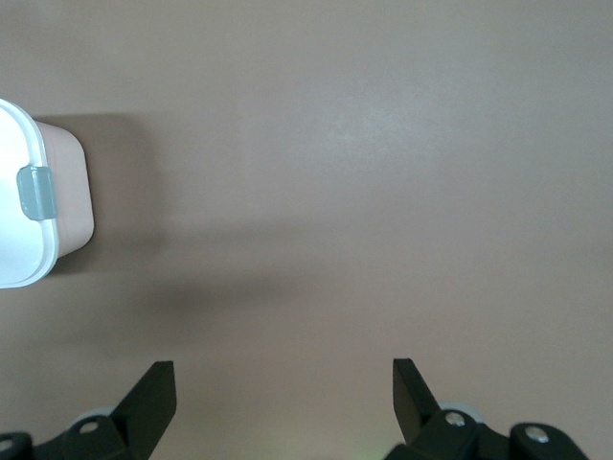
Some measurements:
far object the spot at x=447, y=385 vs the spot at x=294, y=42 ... The spot at x=447, y=385
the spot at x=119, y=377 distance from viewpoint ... 0.655 m
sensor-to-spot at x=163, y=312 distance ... 0.634 m
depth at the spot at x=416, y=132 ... 0.579 m
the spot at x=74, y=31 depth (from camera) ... 0.561 m
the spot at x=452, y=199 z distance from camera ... 0.596 m
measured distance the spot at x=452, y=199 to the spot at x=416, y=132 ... 0.123 m
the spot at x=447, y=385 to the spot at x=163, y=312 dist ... 0.513 m
